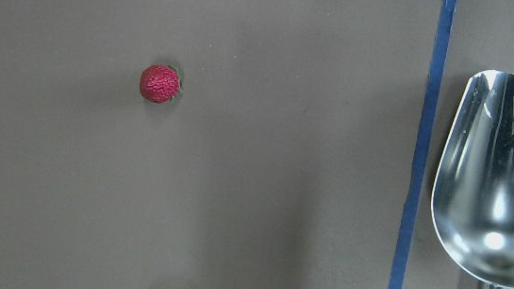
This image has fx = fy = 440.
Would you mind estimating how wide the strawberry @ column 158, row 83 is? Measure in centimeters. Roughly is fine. around 3 cm
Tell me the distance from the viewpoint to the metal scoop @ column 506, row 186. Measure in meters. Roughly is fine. around 0.30 m
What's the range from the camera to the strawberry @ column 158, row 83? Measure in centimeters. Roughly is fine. around 34 cm
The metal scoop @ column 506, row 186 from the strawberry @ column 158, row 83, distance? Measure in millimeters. around 264 mm
